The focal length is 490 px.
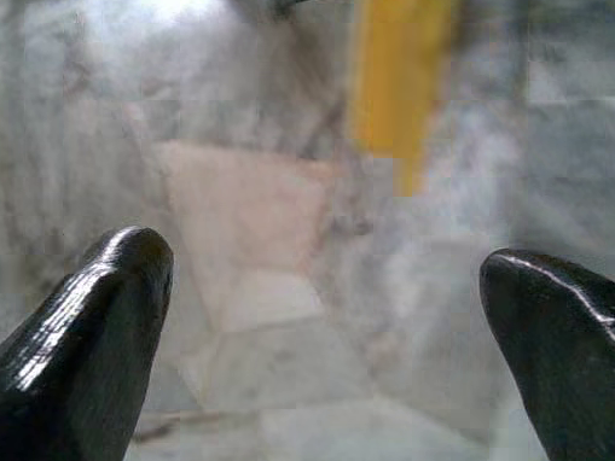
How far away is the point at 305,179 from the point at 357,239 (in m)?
0.140

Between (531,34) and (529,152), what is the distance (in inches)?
9.96

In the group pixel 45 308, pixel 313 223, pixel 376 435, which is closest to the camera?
pixel 45 308

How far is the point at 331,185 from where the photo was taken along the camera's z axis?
801 mm

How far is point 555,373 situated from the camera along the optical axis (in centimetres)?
7.7

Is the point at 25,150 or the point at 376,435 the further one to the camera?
the point at 25,150

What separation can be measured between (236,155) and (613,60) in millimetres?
686

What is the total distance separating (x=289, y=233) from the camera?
775 mm

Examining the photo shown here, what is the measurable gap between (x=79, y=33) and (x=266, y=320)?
75.1cm

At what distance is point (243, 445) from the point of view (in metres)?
0.659

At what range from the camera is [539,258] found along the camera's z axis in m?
0.088

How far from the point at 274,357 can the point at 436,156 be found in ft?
1.361

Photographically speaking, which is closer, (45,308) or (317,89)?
(45,308)

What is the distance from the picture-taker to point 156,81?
933 mm

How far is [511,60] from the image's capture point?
2.868ft

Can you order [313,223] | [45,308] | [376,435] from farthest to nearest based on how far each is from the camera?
[313,223]
[376,435]
[45,308]

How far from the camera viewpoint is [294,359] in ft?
2.287

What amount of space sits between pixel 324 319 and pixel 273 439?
0.590 feet

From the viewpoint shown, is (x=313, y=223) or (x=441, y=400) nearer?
(x=441, y=400)

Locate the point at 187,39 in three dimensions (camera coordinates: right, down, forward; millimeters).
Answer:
(-240, -383, 969)

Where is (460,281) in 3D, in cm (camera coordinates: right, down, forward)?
(22.4, 7.5, 71.4)

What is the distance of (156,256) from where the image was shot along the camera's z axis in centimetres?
9.0

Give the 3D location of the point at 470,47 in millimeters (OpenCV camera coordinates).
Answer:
(297, -335, 892)
